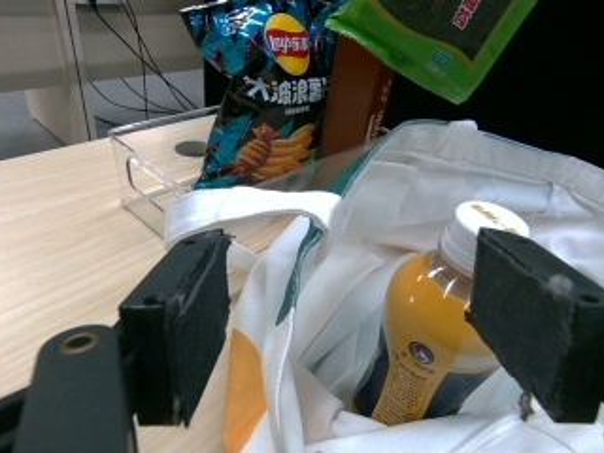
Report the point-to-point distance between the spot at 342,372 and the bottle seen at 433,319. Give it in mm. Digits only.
135

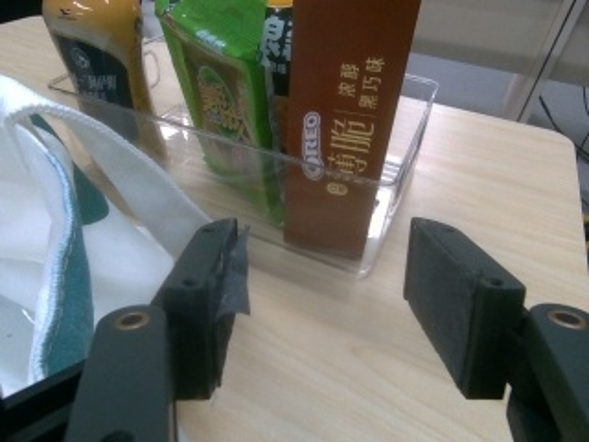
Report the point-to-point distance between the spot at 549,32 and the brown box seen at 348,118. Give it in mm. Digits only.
1453

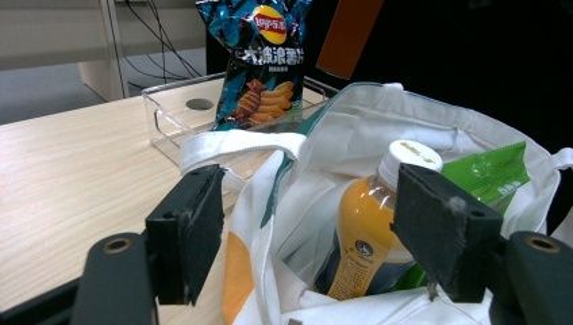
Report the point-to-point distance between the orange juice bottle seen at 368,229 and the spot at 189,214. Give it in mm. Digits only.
125

